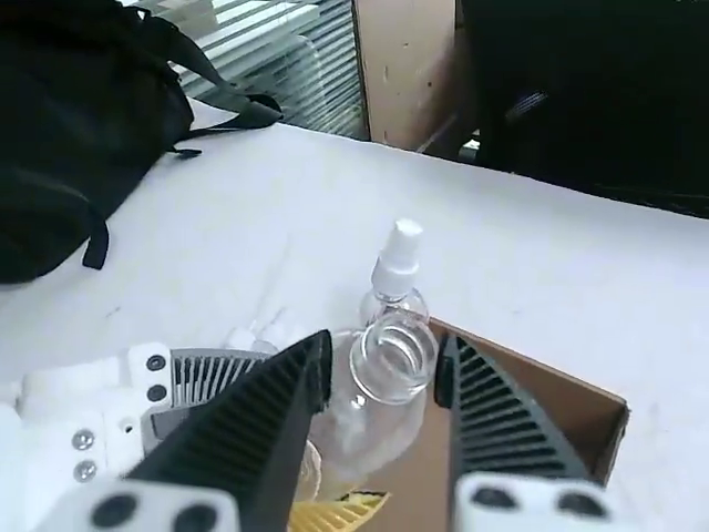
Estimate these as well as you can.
Operator: how far the point at (185, 439) from the point at (424, 217)
Measure in meters.
Robot: 0.39 m
Operator: Which is closer to the camera if you compare the point at (551, 261) and the point at (481, 420)?
Robot: the point at (481, 420)
Operator: Compute the depth of the point at (538, 318) in camera coordinates. Measure in meters.
Robot: 0.37 m
Operator: Say which is nearer to the lens: the point at (312, 347) or the point at (185, 439).
Robot: the point at (185, 439)
Operator: Estimate how far the point at (500, 508) lies from the point at (538, 318) in the physical scene. Measure in meters.
Robot: 0.32 m
Operator: Ranking the point at (424, 217) and the point at (500, 508) by distance from the camera, which comes out farther?
Robot: the point at (424, 217)
Operator: Distance, the point at (312, 347) to the point at (551, 261) (meters)?
Robot: 0.33 m
